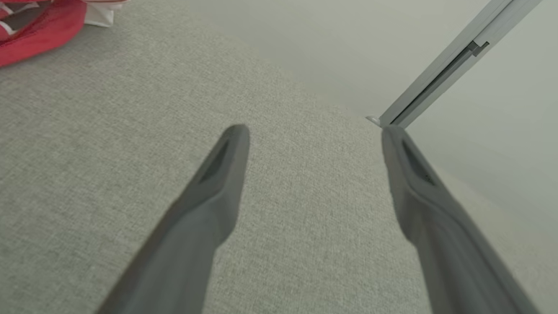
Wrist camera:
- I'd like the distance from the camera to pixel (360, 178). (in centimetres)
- Roughly 32.9 cm
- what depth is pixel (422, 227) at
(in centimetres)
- Roughly 7.5 cm
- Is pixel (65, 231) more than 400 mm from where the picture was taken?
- No
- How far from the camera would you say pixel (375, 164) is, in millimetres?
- Roughly 366 mm
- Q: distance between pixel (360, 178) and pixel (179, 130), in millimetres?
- Roughly 166 mm
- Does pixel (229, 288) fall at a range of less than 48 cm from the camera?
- Yes
